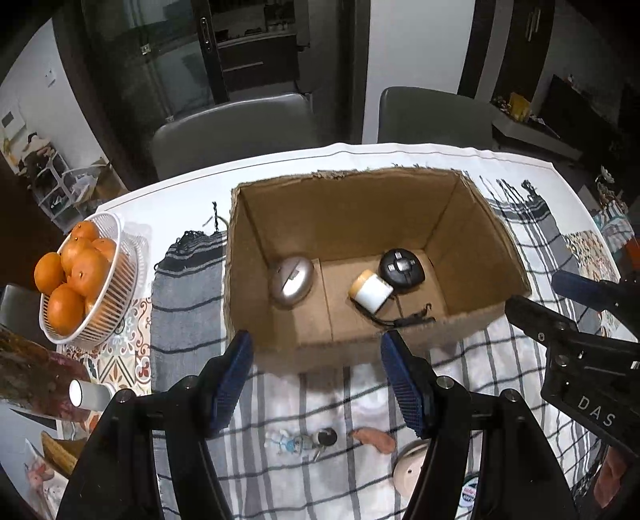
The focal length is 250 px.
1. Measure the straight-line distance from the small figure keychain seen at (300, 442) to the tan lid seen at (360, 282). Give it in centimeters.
18.5 centimeters
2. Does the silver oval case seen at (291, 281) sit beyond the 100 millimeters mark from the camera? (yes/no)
Yes
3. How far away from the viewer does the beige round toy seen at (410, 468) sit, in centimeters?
17.7 centimeters
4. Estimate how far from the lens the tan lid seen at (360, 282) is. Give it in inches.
10.6 inches
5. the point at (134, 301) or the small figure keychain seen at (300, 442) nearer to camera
The small figure keychain seen at (300, 442)
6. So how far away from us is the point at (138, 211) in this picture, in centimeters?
41.4 centimeters
